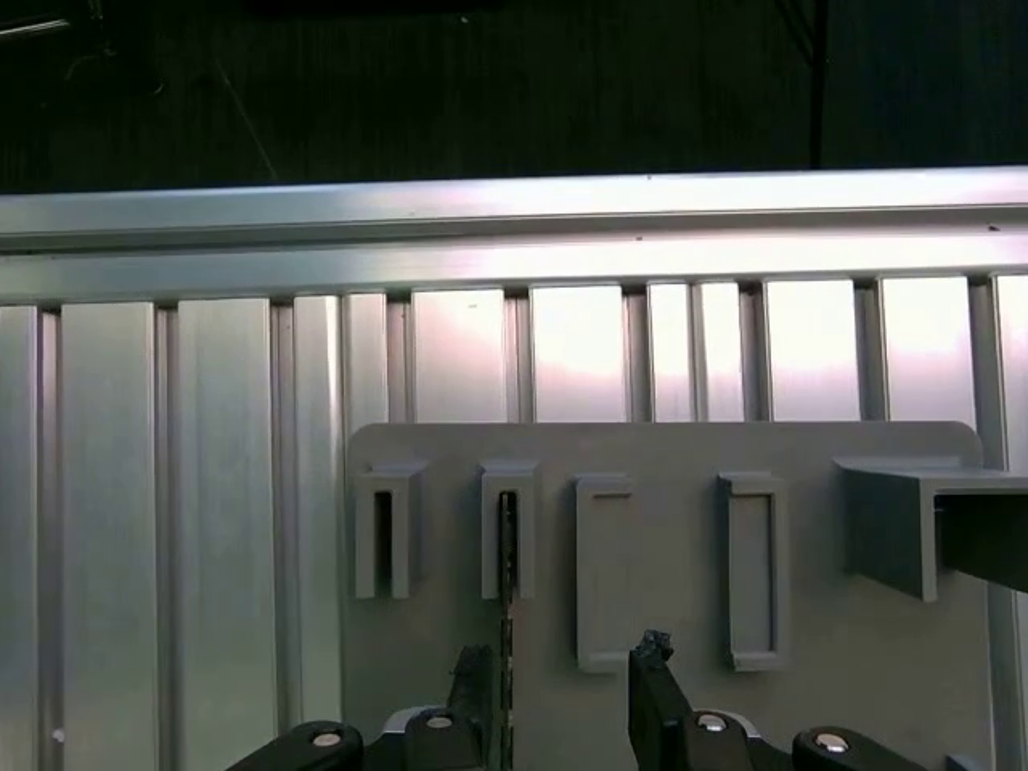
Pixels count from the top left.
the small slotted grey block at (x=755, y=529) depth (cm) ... 19.6
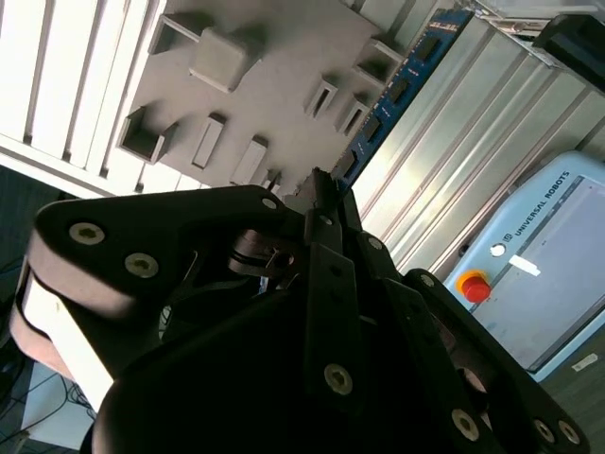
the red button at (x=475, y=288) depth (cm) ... 41.3
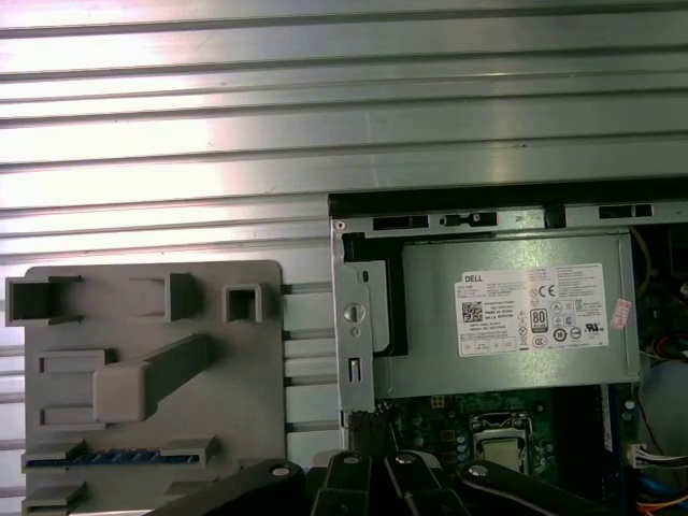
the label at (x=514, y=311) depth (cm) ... 21.4
